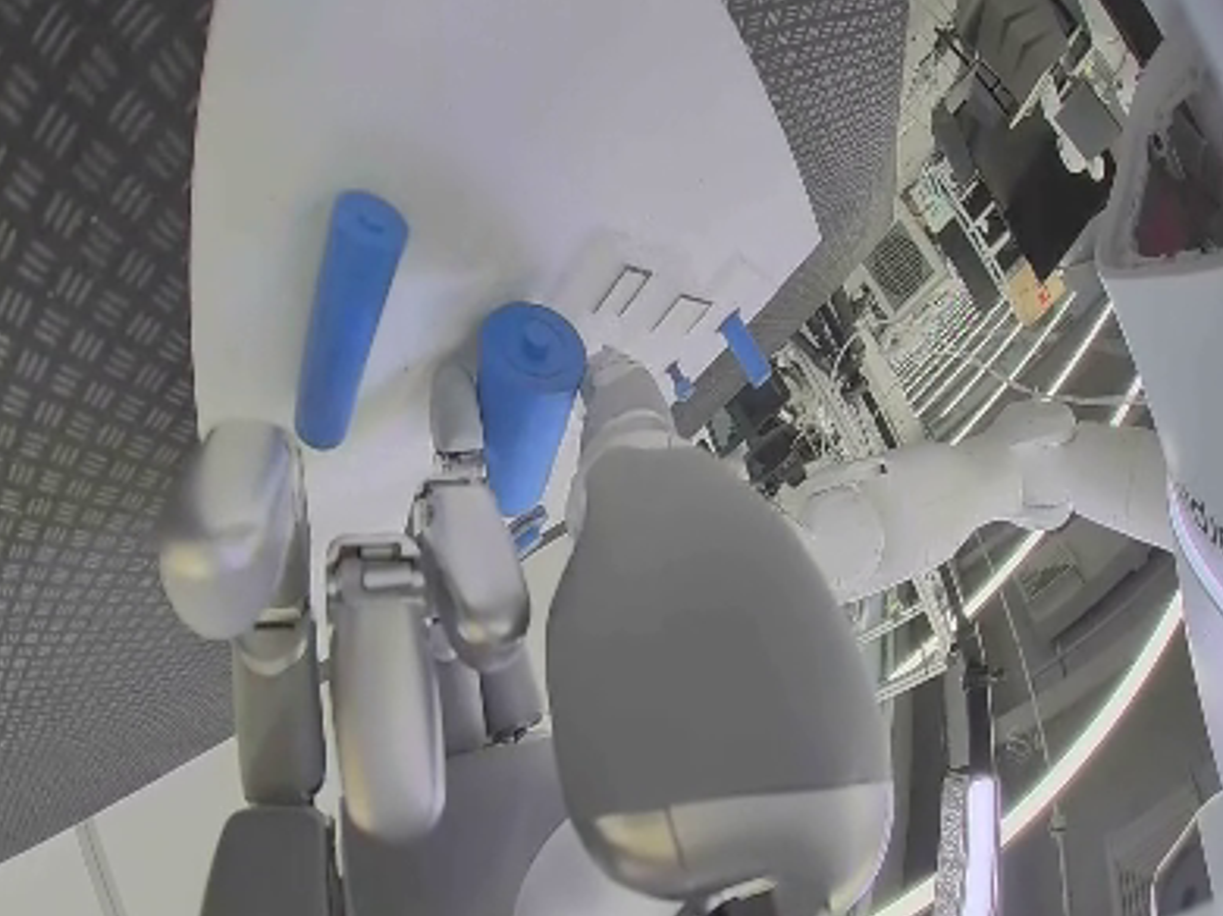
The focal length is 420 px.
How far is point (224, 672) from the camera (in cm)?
19.9
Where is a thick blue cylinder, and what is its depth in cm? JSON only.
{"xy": [368, 236], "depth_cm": 6.3}
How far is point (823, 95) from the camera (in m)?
0.13
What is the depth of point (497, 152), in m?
0.08
